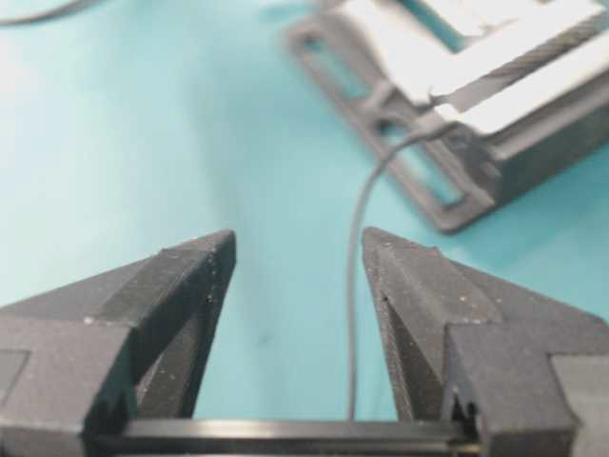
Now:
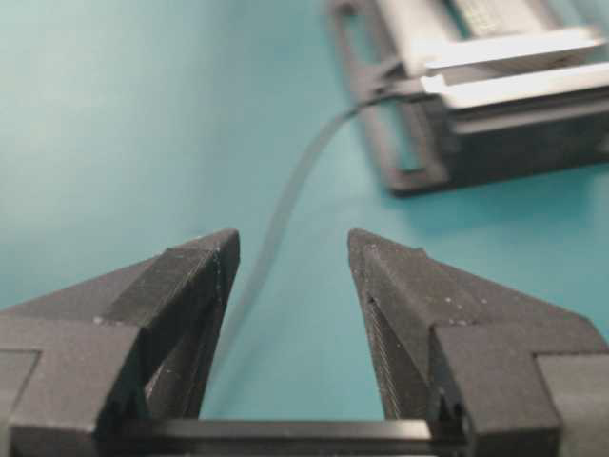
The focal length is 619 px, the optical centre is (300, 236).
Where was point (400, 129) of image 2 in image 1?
[425, 155]
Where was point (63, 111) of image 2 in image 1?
[69, 244]
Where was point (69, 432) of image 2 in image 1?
on the gripper
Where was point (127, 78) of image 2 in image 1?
[123, 185]
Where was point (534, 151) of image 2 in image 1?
[577, 143]
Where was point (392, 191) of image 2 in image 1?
[441, 230]
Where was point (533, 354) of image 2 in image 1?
on the gripper
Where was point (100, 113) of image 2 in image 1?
[109, 235]
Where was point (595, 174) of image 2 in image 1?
out of view
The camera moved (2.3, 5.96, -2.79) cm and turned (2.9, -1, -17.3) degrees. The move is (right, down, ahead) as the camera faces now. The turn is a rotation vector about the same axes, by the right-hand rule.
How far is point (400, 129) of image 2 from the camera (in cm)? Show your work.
Same point in image 1: (425, 155)
Lens distortion: small
Without the rotation = (425, 155) rotated by (-2.9, 1, 17.3) degrees = (449, 228)
Disparity in y = 228 − 129 = 99 px
Pixels from centre = 228 − 236 = -8 px
Depth = (focal length × move down − pixels from centre × move ahead) / disparity = (619 × 5.96 − (-8) × (-2.79)) / 99 = (3689.24 − 22.32) / 99 = 3666.92 / 99 = 37.0 cm
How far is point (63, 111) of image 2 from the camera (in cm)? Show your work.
Same point in image 1: (69, 244)
Lens distortion: small
Without the rotation = (69, 244) rotated by (-2.9, 1, 17.3) degrees = (85, 208)
Disparity in y = 208 − 111 = 97 px
Pixels from centre = 208 − 236 = -28 px
Depth = (focal length × move down − pixels from centre × move ahead) / disparity = (619 × 5.96 − (-28) × (-2.79)) / 97 = (3689.24 − 78.12) / 97 = 3611.12 / 97 = 37.2 cm
